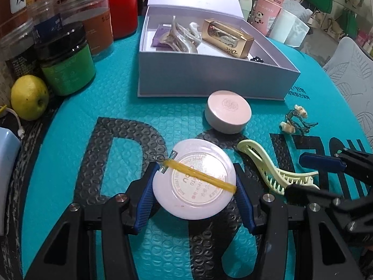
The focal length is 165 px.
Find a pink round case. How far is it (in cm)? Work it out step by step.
Pixel: (228, 114)
Opposite edges: (207, 102), (247, 122)
Size in the image = sqrt((247 - 207)**2 + (122 - 102)**2) = 45 px
Physical size ~ 4.7 cm
Distance from the camera = focal length * physical size / size in the image = 165 * 4.7 / 45 = 17.2 cm
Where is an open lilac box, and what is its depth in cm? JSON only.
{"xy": [210, 86], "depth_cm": 19.1}
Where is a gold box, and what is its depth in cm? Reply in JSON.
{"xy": [228, 36], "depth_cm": 27.1}
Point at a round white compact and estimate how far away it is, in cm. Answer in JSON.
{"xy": [193, 179], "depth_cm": 9.7}
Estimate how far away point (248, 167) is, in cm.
15.3
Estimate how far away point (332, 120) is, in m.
0.247
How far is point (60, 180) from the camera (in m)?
0.105
